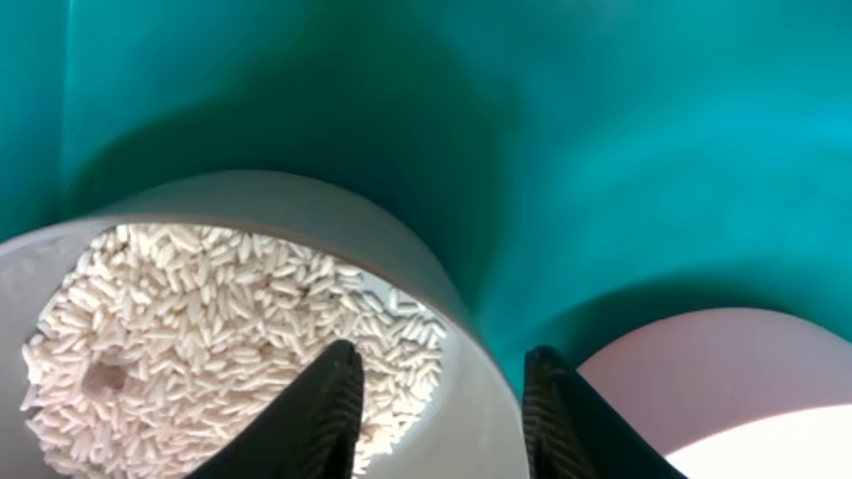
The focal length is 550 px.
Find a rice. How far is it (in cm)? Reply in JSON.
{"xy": [192, 315], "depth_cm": 12.5}
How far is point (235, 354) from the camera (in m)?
0.130
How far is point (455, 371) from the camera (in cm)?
13.3
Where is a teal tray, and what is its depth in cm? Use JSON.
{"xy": [591, 56], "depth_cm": 12.3}
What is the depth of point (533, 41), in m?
0.122
